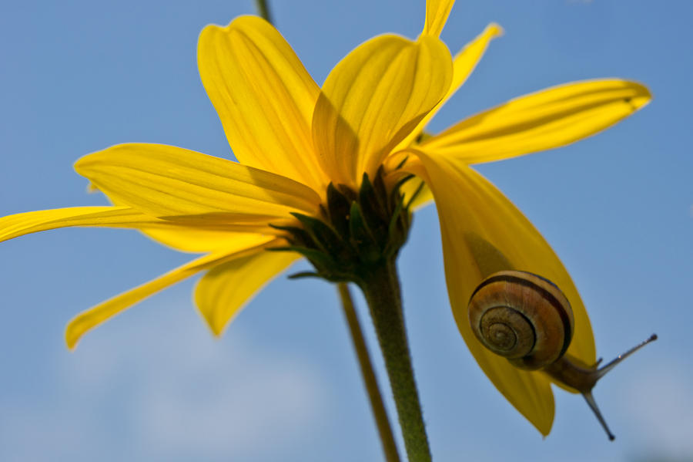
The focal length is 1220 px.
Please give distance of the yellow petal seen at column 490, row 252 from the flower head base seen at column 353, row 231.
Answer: 22 mm.
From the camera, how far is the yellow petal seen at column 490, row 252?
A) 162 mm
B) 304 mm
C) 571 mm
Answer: A
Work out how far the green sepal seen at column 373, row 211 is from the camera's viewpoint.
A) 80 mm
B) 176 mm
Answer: B
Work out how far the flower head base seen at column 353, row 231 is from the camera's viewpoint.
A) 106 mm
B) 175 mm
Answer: B
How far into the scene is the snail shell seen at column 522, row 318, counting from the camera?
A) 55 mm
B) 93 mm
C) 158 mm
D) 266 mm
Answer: C
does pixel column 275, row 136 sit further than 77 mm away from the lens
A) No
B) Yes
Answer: B
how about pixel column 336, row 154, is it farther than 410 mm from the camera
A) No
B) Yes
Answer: A
